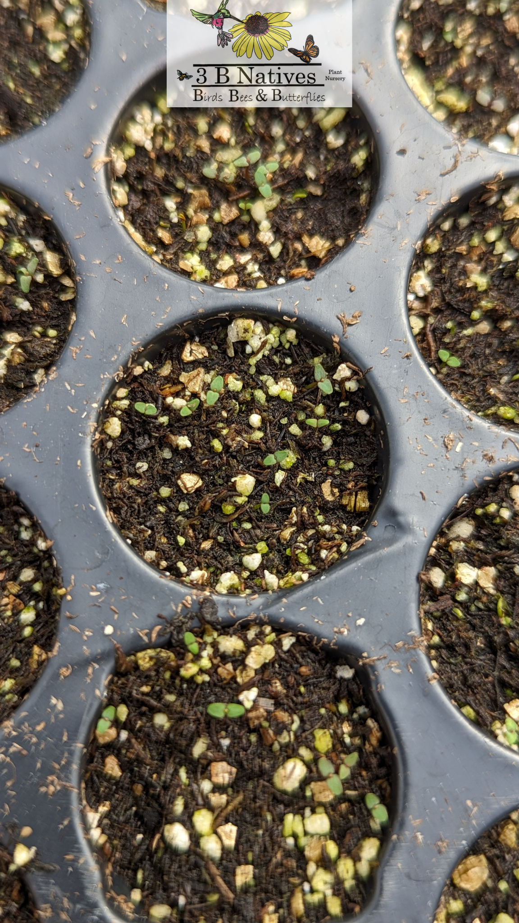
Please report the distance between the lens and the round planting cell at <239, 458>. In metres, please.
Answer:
0.098
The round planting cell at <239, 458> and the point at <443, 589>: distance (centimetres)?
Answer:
3.8
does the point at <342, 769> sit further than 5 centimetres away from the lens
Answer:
yep
